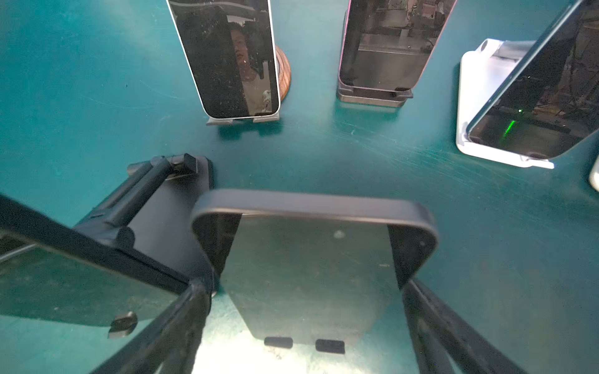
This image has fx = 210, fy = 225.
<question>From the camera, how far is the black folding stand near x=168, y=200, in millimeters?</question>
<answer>Around 191 mm.</answer>
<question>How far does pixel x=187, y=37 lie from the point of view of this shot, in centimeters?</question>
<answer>Around 16.0 cm.</answer>
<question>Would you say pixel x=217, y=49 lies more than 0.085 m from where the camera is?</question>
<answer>Yes.</answer>
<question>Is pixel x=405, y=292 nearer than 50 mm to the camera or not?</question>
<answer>No.</answer>
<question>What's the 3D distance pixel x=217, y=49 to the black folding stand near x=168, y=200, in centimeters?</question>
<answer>Around 12.9 cm.</answer>
